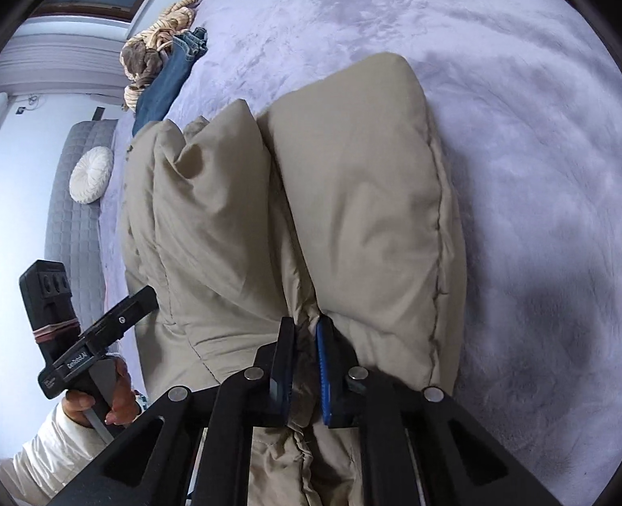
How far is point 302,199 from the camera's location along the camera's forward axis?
4.58 inches

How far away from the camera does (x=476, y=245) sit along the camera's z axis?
4.22 inches

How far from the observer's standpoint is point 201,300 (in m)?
0.13

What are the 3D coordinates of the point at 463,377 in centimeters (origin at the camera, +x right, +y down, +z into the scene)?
(8.4, 6.6, 10.4)

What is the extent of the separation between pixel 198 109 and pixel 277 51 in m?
0.19

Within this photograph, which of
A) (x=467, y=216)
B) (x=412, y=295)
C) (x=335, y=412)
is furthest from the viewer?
(x=467, y=216)

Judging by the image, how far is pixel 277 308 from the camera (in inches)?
5.04

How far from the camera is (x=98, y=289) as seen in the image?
3.195 feet

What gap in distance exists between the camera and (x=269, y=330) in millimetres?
128

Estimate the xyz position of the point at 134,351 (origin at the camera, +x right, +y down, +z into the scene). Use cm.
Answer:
(-55.2, 30.2, 58.6)

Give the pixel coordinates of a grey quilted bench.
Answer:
(79, 230)

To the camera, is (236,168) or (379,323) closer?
(379,323)

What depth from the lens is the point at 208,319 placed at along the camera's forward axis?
0.428 feet

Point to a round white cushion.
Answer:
(91, 180)

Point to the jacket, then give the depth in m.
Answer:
[351,198], 0.099 m

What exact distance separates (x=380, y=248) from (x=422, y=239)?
0.65 inches

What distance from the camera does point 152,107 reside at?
1.798 ft

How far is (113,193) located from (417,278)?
1425 mm

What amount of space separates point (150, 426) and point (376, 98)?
0.478 ft

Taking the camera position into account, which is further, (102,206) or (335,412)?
(102,206)
